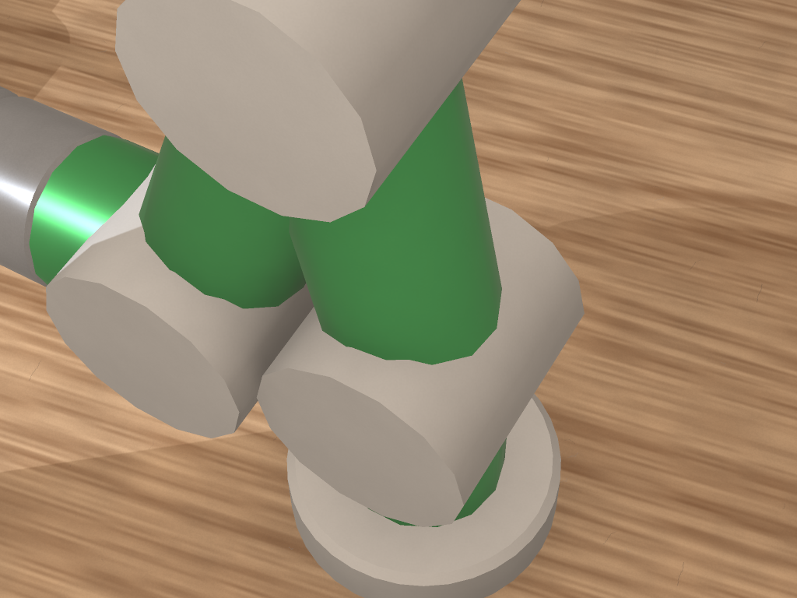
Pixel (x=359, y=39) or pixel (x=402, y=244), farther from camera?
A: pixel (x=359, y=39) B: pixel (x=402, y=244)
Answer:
B: pixel (x=402, y=244)
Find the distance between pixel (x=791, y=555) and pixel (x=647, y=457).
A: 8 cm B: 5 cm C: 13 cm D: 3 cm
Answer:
A: 8 cm
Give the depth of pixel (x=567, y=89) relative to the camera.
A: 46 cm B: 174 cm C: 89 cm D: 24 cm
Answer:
C: 89 cm
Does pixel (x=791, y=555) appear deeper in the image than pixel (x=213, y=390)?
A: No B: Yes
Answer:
B: Yes
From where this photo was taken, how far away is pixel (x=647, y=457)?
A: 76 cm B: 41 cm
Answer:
A: 76 cm
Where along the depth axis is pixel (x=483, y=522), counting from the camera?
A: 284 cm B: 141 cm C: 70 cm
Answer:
C: 70 cm
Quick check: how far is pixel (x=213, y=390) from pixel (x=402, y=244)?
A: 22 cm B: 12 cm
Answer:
B: 12 cm
